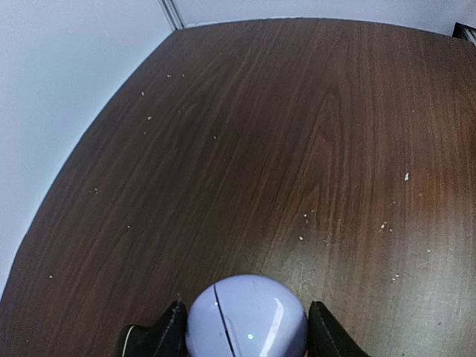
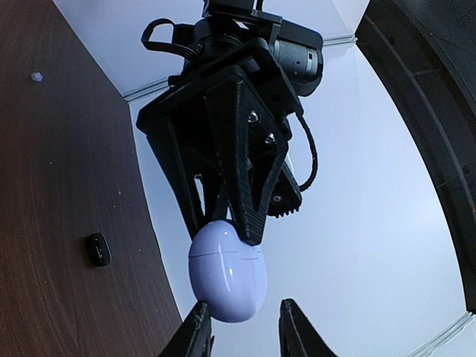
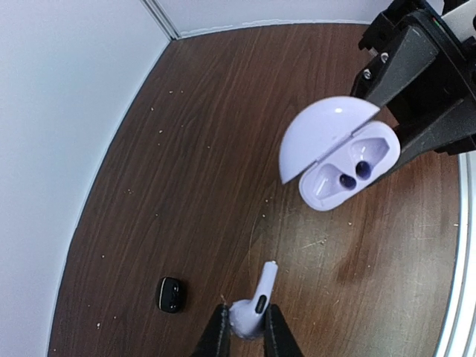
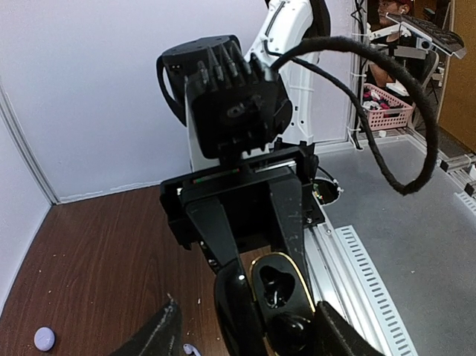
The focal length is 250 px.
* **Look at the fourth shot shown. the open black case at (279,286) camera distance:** 10.6 centimetres
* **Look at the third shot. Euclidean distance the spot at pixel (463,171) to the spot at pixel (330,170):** 31.9 centimetres
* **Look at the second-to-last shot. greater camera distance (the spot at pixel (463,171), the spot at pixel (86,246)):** The spot at pixel (86,246)
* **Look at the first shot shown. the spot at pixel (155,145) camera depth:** 32.5 centimetres
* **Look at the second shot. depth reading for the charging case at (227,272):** 9.4 centimetres
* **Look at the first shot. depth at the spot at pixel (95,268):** 24.9 centimetres
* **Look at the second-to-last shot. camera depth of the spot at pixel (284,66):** 44.6 centimetres
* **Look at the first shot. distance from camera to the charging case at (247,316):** 8.6 centimetres
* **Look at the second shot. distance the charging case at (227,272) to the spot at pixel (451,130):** 269.8 centimetres
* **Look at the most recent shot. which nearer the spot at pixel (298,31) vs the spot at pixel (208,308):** The spot at pixel (298,31)
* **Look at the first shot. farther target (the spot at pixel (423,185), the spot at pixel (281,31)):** The spot at pixel (281,31)
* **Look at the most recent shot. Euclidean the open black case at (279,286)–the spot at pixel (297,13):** 35.2 centimetres
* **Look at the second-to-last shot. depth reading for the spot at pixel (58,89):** 41.8 centimetres
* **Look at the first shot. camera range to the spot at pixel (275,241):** 21.9 centimetres
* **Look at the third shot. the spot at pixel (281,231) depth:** 33.2 centimetres
